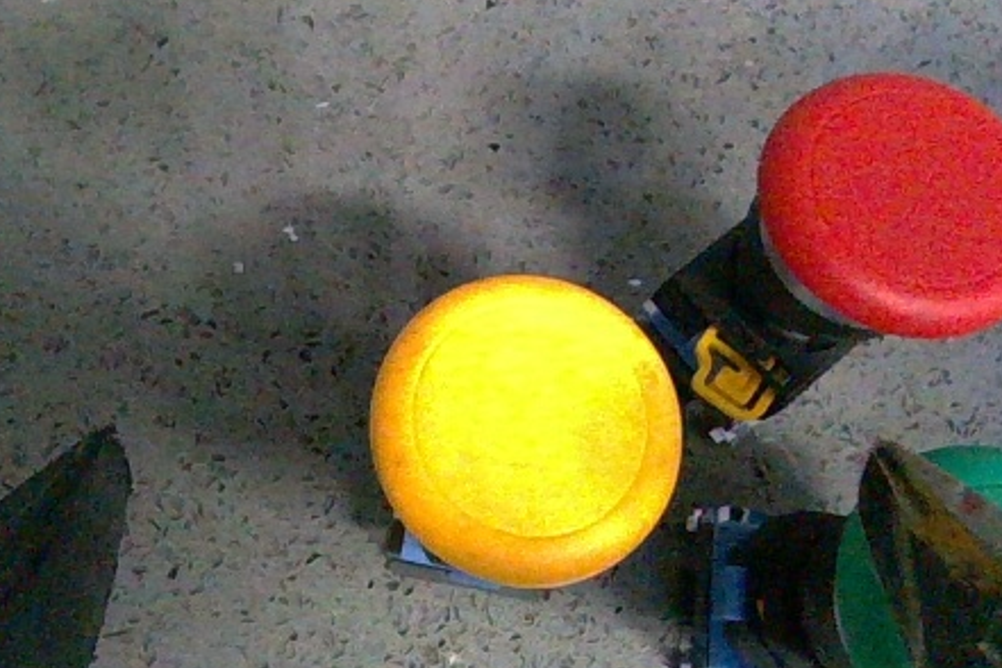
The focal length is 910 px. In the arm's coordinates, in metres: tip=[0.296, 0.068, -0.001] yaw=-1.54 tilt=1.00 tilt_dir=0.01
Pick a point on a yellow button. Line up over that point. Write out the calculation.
Yellow button: at (523, 419)
Where the gripper would land: (482, 467)
Offset right in the image ≈ 0.004 m
Offset up in the image ≈ 0.005 m
Image right, in the arm's axes = (cos(yaw), sin(yaw)) = (cos(-1.54), sin(-1.54)) = (0.031, -1.000)
Image up, in the arm's axes = (-sin(yaw), cos(yaw)) = (1.000, 0.031)
Move = offset right × image right + offset up × image up = 0.004 × (0.031, -1.000) + 0.005 × (1.000, 0.031) = (0.005, -0.004) m
New position = tip + move = (0.296, 0.068) + (0.005, -0.004) = (0.301, 0.064) m
Distance to move = √(0.005² + (-0.004)²) = 0.006 m
Already lined up (within 0.02 m)? 0.006 < 0.02, so yes
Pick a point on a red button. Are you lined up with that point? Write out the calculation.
Red button: at (900, 198)
Where the gripper would land: (482, 467)
Offset right in the image ≈ 0.053 m
Offset up in the image ≈ 0.034 m
Image right, in the arm's axes = (cos(yaw), sin(yaw)) = (cos(-1.54), sin(-1.54)) = (0.031, -1.000)
Image up, in the arm's axes = (-sin(yaw), cos(yaw)) = (1.000, 0.031)
Move = offset right × image right + offset up × image up = 0.053 × (0.031, -1.000) + 0.034 × (1.000, 0.031) = (0.036, -0.052) m
New position = tip + move = (0.296, 0.068) + (0.036, -0.052) = (0.332, 0.016) m
Distance to move = √(0.036² + (-0.052)²) = 0.063 m
Lined up (within 0.02 m)? 0.063 ≥ 0.02, so no
